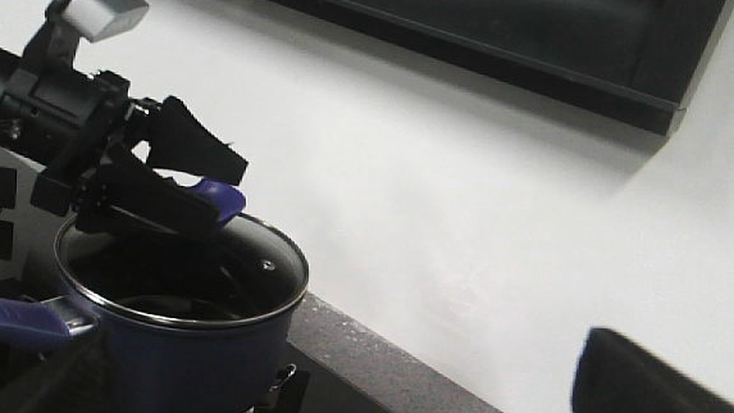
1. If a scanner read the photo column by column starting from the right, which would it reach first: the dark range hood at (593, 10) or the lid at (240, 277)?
the dark range hood
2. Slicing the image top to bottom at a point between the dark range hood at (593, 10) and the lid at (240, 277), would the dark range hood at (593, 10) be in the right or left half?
right
